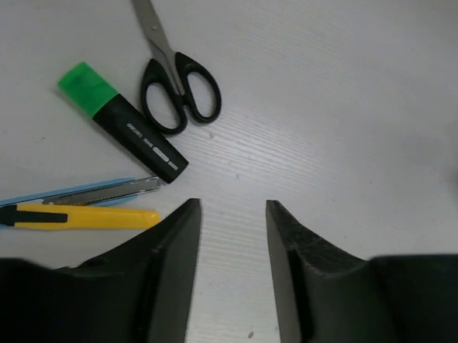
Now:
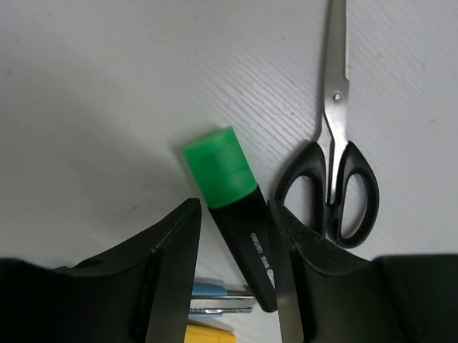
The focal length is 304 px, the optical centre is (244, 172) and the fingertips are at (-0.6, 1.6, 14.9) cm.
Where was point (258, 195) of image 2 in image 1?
[121, 98]
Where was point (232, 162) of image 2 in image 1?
[92, 81]
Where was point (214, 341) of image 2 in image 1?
[139, 215]
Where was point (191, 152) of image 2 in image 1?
[62, 82]
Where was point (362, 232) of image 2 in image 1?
[215, 110]
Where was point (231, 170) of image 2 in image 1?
[93, 86]
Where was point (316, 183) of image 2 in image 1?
[165, 85]
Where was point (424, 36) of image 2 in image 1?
out of view
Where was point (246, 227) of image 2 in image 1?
[122, 121]
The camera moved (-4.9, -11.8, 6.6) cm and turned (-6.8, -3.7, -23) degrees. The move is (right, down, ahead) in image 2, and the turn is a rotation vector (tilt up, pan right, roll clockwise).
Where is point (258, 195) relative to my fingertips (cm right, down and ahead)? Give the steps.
In image 1: (121, 98)
Lens distortion: small
Without the rotation = (121, 98) rotated by (6.8, 3.7, 23) degrees = (184, 21)
Parallax in y = 21 - 195 = -174 px
Pixels from centre = 21 - 172 = -151 px
Depth = (focal length * move down - pixels from centre * move ahead) / parallax = (304 * (-11.8) - (-151) * 6.6) / (-174) = (-3587.2 - (-996.6)) / (-174) = -2590.6 / (-174) = 14.9 cm
Right of the camera = (x - centre x) * depth / focal length = (258 - 244) * 14.9 / 304 = 0.7 cm
Down from the camera = (y - centre y) * depth / focal length = (195 - 172) * 14.9 / 304 = 1.1 cm
Offset = (right, down, depth) - fingertips = (0.7, 1.1, 14.9) - (-0.6, 1.6, 14.9) = (1.3, -0.5, 0.0) cm
If I closed now, would that point be between the fingertips? yes
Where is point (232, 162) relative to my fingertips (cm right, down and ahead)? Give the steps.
In image 1: (92, 81)
Lens distortion: small
Without the rotation = (92, 81) rotated by (6.8, 3.7, 23) degrees = (163, -7)
Parallax in y = -7 - 162 = -169 px
Pixels from centre = -7 - 172 = -179 px
Depth = (focal length * move down - pixels from centre * move ahead) / parallax = (304 * (-11.8) - (-179) * 6.6) / (-169) = (-3587.2 - (-1181.4)) / (-169) = -2405.8 / (-169) = 14.2 cm
Right of the camera = (x - centre x) * depth / focal length = (232 - 244) * 14.2 / 304 = -0.6 cm
Down from the camera = (y - centre y) * depth / focal length = (162 - 172) * 14.2 / 304 = -0.5 cm
Offset = (right, down, depth) - fingertips = (-0.6, -0.5, 14.2) - (-0.6, 1.6, 14.9) = (0.0, -2.1, -0.7) cm
If I closed now, would that point be between the fingertips? no
